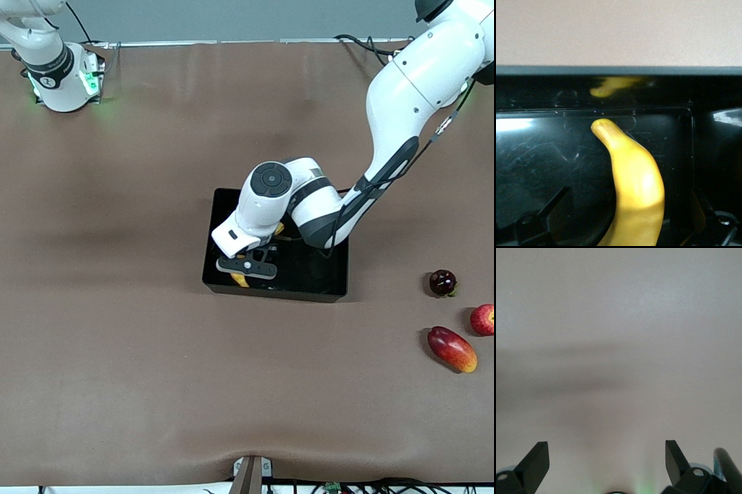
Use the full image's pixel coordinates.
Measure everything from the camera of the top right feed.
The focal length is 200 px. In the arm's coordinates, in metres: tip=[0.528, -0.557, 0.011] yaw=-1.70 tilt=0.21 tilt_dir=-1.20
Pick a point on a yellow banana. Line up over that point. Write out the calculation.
Yellow banana: pixel (635, 180)
Spot straight below the gripper: (632, 200)
Offset right in the picture ≈ 0.000 m
Offset up in the picture ≈ 0.022 m
Picture right, in the arm's axes = (cos(yaw), sin(yaw)) = (cos(-1.70), sin(-1.70)) = (-0.129, -0.992)
Picture up, in the arm's axes = (-sin(yaw), cos(yaw)) = (0.992, -0.129)
Move = offset right × picture right + offset up × picture up = 0.000 × (-0.129, -0.992) + 0.022 × (0.992, -0.129) = (0.022, -0.003) m
New position = tip + move = (0.528, -0.557) + (0.022, -0.003) = (0.550, -0.560) m
Length of the move = √(0.022² + (-0.003)²) = 0.022 m
Lined up before moving (within 0.02 m)? 0.022 ≥ 0.02, so no
